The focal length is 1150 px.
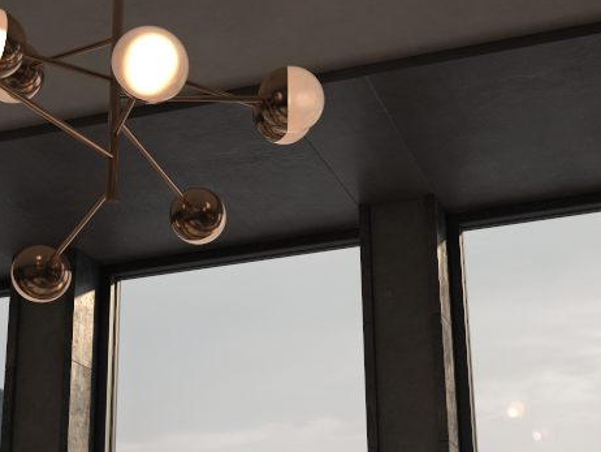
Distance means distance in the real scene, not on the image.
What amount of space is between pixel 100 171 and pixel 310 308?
1287 millimetres

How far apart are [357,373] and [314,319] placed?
0.37 metres

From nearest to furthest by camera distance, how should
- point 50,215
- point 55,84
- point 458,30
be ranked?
1. point 458,30
2. point 55,84
3. point 50,215

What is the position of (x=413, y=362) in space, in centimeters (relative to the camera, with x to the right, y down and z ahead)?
(52, 63, 525)

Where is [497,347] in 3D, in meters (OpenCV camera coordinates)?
(0.94, 0.58, 5.42)

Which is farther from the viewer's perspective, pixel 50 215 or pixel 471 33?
pixel 50 215

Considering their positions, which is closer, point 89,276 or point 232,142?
point 232,142

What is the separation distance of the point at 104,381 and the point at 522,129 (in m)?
2.58

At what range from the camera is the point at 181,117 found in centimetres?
479

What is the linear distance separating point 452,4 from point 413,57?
36cm

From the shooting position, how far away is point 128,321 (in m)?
6.17

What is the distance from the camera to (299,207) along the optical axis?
222 inches

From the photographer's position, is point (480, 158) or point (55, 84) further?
point (480, 158)

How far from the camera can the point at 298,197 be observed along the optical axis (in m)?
5.53

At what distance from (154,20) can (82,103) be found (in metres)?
0.70

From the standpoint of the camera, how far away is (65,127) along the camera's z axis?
3.08 m

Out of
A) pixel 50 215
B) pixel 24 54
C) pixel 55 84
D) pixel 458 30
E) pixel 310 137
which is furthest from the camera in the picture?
pixel 50 215

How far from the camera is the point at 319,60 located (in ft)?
14.7

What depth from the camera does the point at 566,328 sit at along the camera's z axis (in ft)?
17.5

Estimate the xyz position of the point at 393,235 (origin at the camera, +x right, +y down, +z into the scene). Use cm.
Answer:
(45, 4, 552)

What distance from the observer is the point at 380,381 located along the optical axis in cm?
527

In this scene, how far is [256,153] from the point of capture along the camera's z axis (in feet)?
16.7

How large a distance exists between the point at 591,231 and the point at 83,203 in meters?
2.43
